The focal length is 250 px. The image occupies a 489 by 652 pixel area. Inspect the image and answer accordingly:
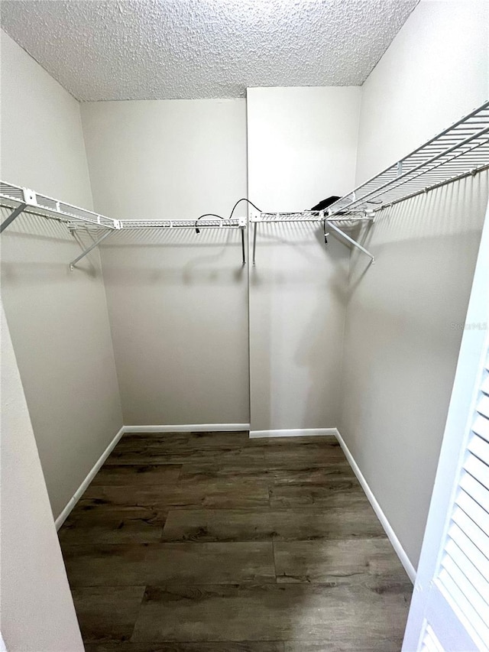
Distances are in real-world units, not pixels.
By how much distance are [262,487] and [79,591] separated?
107 cm

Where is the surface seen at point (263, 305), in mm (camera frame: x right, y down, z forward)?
(146, -161, 1932)

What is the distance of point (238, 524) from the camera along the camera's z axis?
1474mm

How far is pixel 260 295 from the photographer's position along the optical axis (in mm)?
1917

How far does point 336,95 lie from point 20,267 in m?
2.17

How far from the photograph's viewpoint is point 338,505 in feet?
5.18

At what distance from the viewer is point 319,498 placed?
64.1 inches

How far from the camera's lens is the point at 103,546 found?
1.39 m

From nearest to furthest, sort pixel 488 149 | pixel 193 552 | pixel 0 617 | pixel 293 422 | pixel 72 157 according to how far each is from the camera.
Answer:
pixel 0 617 < pixel 488 149 < pixel 193 552 < pixel 72 157 < pixel 293 422

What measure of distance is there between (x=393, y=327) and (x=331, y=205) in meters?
0.79

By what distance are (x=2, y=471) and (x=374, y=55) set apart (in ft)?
7.68

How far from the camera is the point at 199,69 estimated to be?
146 cm

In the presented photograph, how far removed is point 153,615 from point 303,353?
65.5 inches

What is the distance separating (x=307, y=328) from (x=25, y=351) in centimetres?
179

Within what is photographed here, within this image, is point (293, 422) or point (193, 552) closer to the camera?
point (193, 552)

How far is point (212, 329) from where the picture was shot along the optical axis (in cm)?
208

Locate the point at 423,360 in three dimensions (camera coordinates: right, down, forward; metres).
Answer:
(0.81, 0.16, 1.12)

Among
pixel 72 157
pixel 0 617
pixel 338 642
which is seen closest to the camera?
pixel 0 617

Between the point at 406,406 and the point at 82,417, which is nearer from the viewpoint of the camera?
the point at 406,406

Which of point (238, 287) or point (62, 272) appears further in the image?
point (238, 287)

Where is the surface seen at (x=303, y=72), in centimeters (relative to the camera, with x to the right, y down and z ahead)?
(36, -153, 150)

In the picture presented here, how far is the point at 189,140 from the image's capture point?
1777 mm

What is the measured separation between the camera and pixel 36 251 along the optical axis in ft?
4.53
